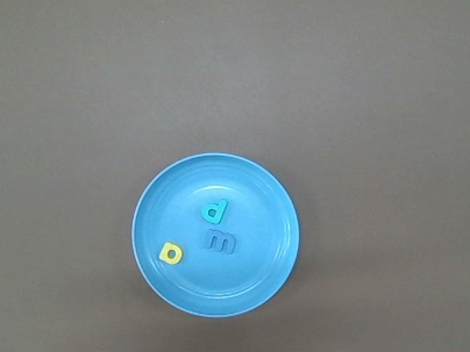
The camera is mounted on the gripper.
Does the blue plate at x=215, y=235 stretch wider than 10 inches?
no
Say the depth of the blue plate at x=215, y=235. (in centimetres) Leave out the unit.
55.2
